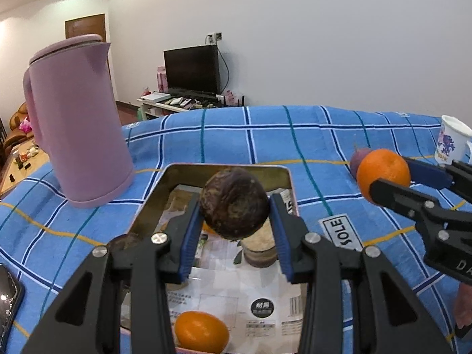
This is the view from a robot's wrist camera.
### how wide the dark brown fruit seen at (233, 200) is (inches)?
1.4 inches.

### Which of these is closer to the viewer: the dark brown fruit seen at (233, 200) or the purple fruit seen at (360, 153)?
The dark brown fruit.

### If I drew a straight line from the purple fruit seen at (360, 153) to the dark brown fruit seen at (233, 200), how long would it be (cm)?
24.2 centimeters.

